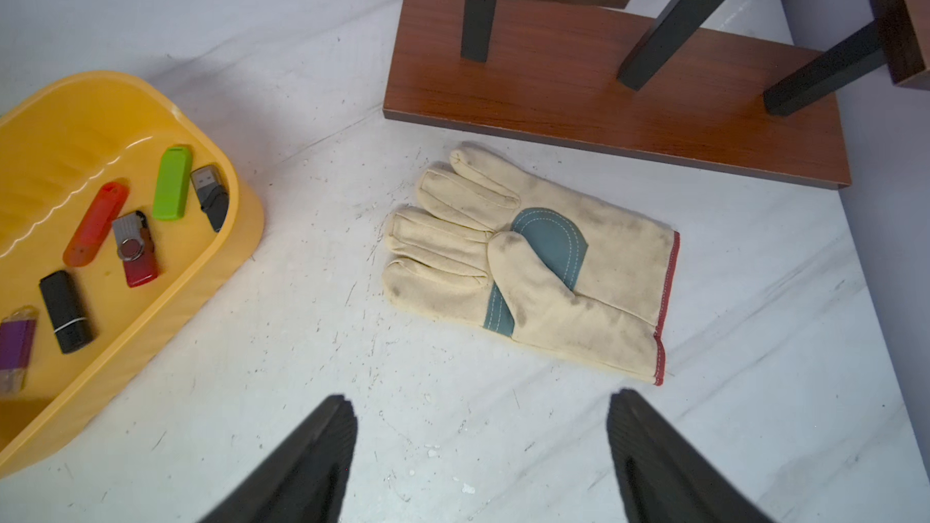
remaining stroke from the fingertips to the silver swivel seen at [133, 249]: 0.157 metres
the cream work glove seen at [536, 254] left or right of hand: Right
hand lateral shift for the silver swivel seen at [133, 249]: 0.264 metres to the left
approach-axis distance from the gripper tips to the cream work glove seen at [536, 254]: 0.191 metres
